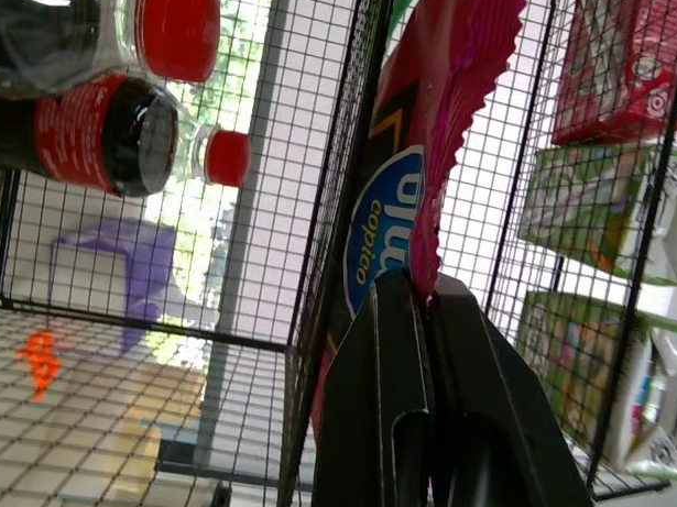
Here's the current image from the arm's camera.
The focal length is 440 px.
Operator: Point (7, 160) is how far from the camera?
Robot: Approx. 20.5 centimetres.
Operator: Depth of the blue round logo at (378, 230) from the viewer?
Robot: Approx. 12.2 centimetres.
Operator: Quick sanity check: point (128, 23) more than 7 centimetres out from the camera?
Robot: Yes.
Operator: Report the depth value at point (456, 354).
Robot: Approx. 6.4 centimetres.
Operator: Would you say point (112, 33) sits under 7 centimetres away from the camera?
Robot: No.
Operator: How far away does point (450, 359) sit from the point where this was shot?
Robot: Approx. 6.4 centimetres.
